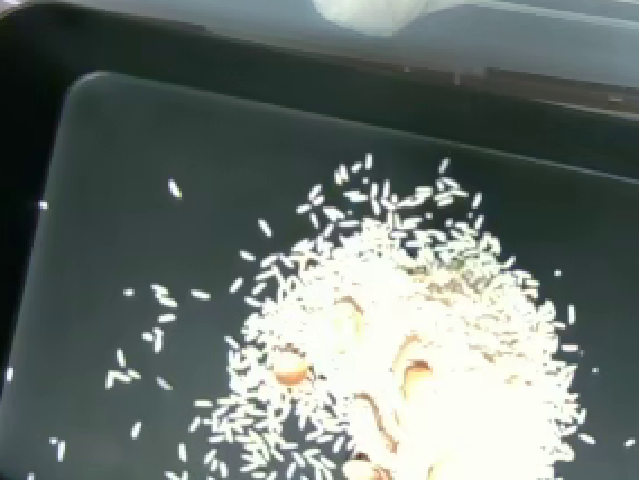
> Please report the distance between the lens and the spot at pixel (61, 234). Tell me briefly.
Maybe 11.5 inches.
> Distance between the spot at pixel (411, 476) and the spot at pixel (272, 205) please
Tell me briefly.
4.4 inches
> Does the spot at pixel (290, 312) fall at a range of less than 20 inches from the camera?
yes
